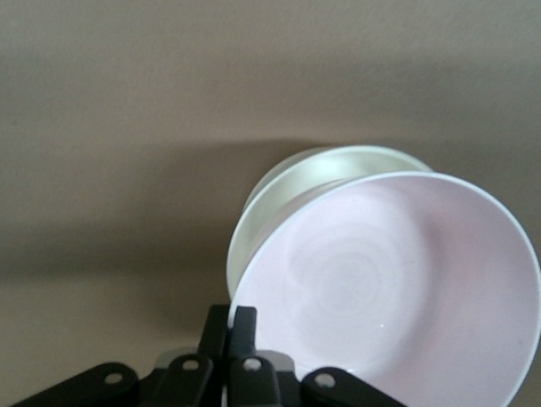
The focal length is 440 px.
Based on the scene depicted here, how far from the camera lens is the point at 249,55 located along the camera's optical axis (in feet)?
0.706

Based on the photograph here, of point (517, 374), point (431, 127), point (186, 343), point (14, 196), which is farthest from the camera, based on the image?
point (186, 343)

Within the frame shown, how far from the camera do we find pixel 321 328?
0.694 ft

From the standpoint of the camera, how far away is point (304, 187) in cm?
21.4

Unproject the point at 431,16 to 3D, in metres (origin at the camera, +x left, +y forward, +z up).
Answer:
(-0.083, 0.224, 0.096)

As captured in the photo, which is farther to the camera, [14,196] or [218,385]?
[14,196]

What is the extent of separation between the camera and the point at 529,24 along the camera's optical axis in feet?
0.769

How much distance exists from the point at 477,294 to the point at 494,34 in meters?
0.140

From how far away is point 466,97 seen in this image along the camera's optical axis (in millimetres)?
243

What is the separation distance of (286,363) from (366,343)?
0.294 ft

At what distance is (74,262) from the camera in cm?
23.8

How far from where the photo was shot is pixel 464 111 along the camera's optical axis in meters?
0.245

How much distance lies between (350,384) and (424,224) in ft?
0.342

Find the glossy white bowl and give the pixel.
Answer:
(319,177)

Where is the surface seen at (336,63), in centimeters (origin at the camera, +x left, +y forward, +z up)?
(-3.4, 22.4, 7.2)

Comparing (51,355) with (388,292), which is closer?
(388,292)

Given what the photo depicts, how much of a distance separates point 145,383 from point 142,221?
129mm

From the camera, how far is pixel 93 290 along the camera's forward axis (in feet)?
0.805
